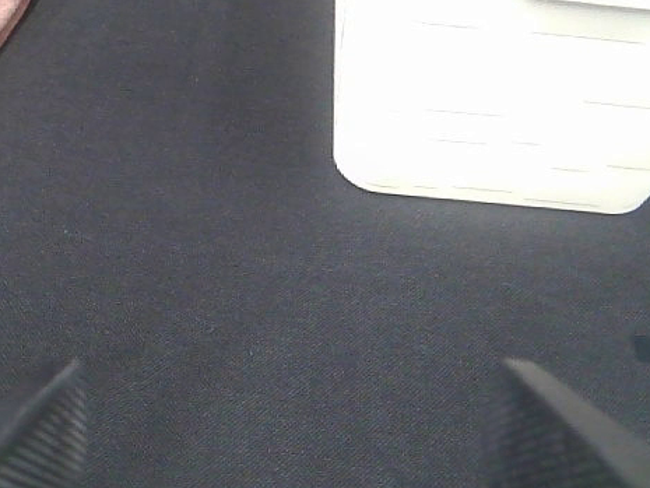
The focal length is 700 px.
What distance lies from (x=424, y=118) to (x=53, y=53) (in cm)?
29.2

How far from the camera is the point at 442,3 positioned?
1.083 feet

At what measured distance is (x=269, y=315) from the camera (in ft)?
1.298

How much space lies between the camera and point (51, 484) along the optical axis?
10.1 cm

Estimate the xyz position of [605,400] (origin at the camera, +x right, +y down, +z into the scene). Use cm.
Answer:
(14.9, 8.3, 38.6)

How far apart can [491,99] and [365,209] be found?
0.365 ft

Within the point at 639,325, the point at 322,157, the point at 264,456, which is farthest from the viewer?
the point at 322,157

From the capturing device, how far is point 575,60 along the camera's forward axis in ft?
1.162

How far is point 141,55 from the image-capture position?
523 millimetres

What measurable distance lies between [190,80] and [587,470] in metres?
0.466

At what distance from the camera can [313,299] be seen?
0.405 metres

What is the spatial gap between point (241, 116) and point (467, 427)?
26.1cm

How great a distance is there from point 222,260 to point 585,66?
222mm

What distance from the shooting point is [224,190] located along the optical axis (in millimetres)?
450

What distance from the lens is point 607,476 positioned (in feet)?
0.280

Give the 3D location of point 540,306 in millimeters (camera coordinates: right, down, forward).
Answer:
(126, 37, 420)

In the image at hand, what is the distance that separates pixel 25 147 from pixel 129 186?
0.077 m

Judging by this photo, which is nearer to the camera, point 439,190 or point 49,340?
point 49,340

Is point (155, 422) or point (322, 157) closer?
point (155, 422)

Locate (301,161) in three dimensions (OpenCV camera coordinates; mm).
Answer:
(-16, -56, 474)

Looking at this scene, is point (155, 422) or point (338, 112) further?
point (338, 112)

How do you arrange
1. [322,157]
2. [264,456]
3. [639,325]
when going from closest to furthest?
[264,456] < [639,325] < [322,157]

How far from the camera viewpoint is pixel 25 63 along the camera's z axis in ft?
1.644
